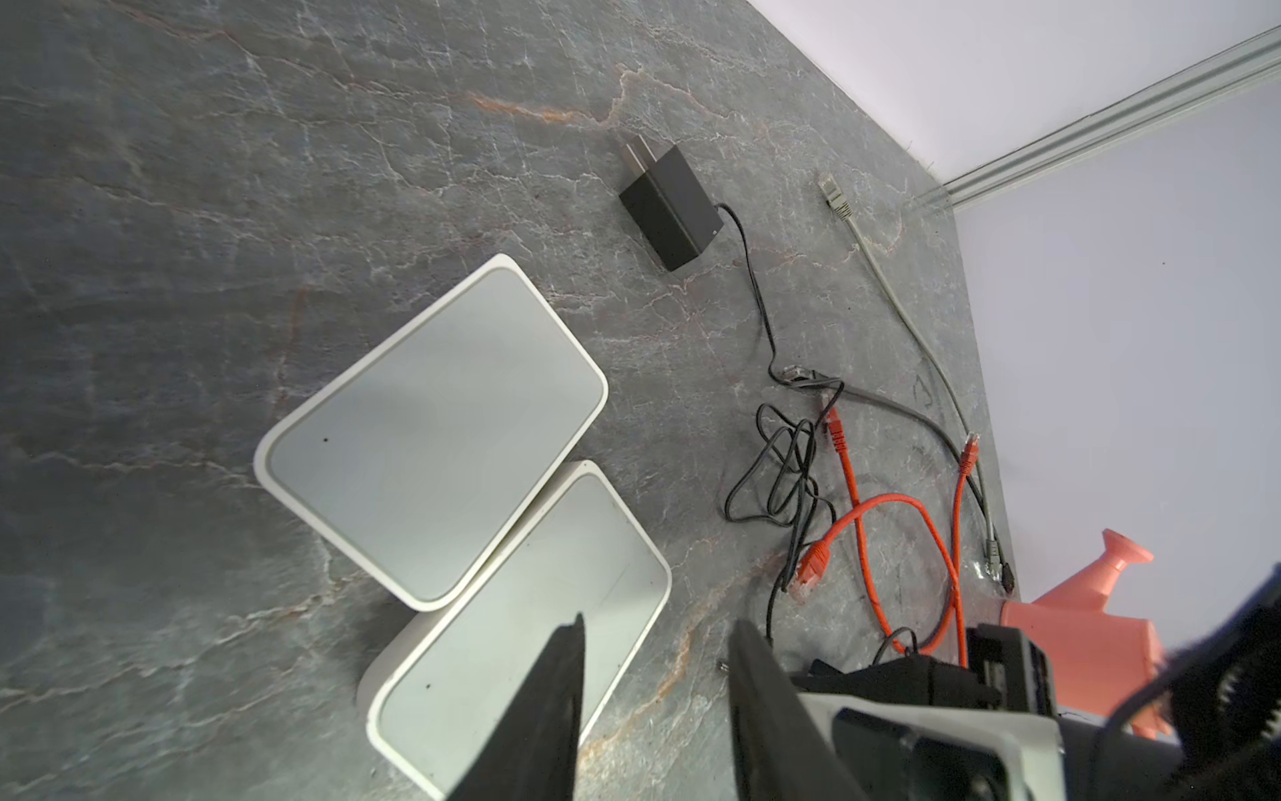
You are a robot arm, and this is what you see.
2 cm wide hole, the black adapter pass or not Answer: no
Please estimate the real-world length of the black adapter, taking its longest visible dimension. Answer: 7.7 cm
